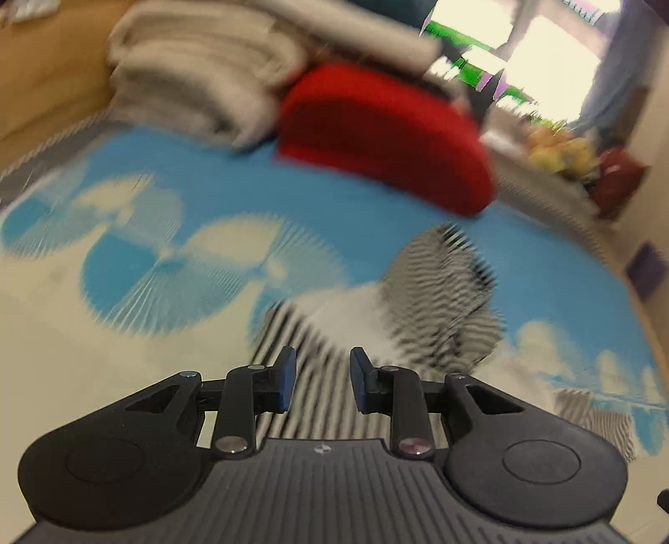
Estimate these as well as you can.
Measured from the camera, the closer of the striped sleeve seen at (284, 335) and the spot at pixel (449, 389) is the spot at pixel (449, 389).
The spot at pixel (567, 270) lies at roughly 75.6 cm from the camera.
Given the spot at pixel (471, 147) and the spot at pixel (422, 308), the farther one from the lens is the spot at pixel (471, 147).
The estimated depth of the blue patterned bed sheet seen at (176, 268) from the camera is 42.8 cm.
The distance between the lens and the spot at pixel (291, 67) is 60.9 cm.
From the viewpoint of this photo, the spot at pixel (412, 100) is 61.2 cm away.
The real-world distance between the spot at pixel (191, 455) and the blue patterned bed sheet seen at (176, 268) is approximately 43.3 cm.
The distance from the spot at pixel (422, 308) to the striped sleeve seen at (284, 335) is 21.7 cm.
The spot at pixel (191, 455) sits 5.1 cm from the camera.
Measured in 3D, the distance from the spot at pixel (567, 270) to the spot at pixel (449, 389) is 98.9 cm.
